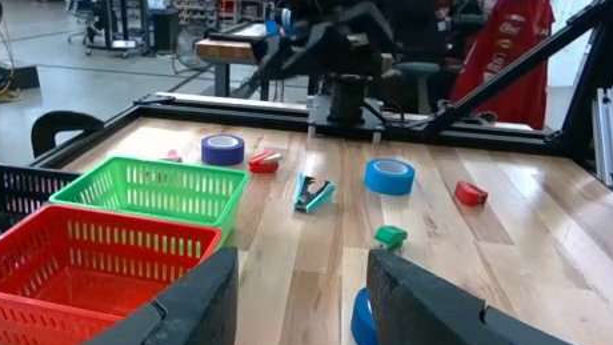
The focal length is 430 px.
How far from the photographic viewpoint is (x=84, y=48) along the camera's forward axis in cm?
398.1

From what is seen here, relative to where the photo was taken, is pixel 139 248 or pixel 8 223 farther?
pixel 8 223

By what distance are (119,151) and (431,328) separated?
0.61 metres

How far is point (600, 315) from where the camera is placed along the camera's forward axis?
0.37m

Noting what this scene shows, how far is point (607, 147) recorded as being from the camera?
64.7 cm

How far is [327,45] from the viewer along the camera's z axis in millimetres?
507

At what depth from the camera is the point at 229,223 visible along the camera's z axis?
15.85 inches

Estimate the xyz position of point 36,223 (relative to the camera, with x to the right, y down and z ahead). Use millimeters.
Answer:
(-215, 40, 322)

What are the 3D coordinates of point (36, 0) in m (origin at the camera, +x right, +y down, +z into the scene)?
(-2.754, -1.759, 4.255)

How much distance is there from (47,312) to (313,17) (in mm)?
445

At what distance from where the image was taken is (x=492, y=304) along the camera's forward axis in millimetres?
371

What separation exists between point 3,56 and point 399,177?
3.81 meters

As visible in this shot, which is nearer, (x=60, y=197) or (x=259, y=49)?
(x=60, y=197)

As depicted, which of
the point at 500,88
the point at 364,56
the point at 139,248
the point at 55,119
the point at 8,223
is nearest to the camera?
the point at 139,248

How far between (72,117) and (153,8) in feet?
11.48

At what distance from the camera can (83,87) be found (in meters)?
3.09

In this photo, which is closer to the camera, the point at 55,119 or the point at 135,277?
the point at 135,277

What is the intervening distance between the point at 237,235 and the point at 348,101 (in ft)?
1.18

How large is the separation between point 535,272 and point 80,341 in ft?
1.30

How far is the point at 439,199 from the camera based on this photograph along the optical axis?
55.6 cm

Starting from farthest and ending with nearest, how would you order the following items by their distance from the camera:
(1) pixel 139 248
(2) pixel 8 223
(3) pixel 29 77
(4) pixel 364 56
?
(3) pixel 29 77 > (4) pixel 364 56 > (2) pixel 8 223 > (1) pixel 139 248

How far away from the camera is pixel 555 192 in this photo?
0.60 m

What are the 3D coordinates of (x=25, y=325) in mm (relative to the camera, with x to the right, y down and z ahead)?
(-178, 97, 252)
